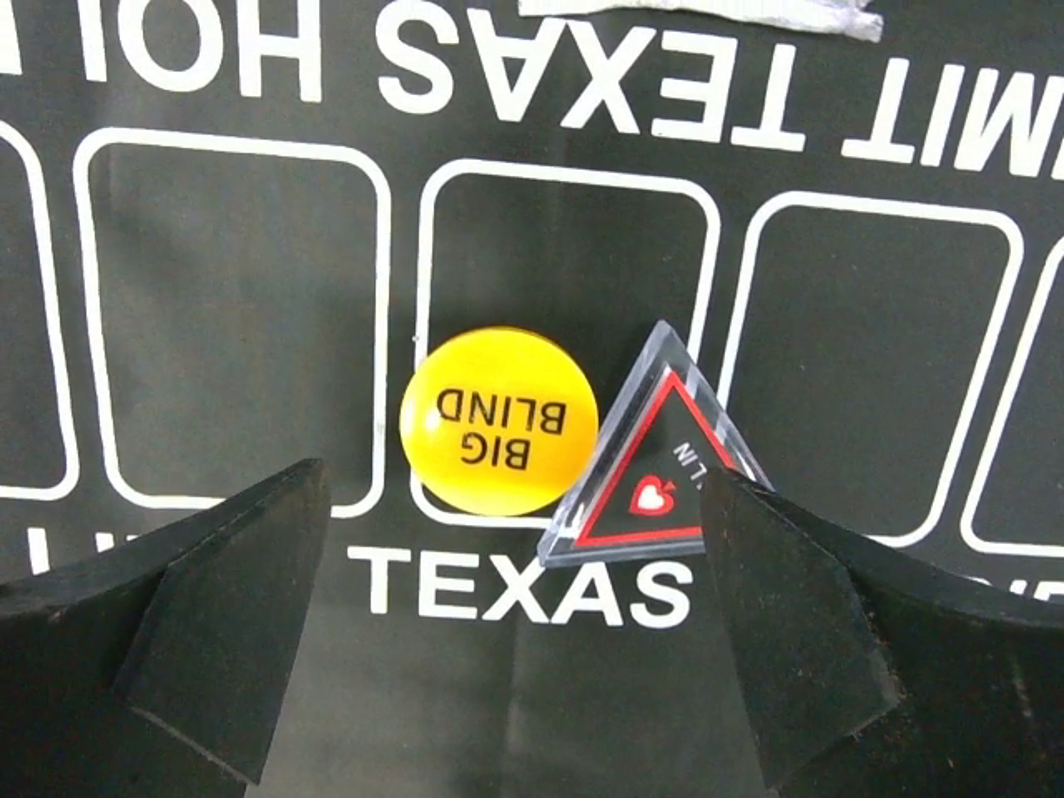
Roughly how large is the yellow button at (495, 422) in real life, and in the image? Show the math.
Physical size ≈ 4.9 cm
Edge pixels: (401, 422), (597, 422)
Size in the image = 597 - 401 = 196 px
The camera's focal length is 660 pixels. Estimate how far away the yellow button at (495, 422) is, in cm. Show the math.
Depth = focal length · physical size / size in the image = 660 · 4.9 / 196 = 16.5 cm
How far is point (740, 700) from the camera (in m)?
0.204
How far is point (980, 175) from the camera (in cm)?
15.6
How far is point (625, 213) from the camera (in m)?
0.155
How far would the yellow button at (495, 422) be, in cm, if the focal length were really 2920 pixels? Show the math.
Depth = focal length · physical size / size in the image = 2920 · 4.9 / 196 = 73.0 cm
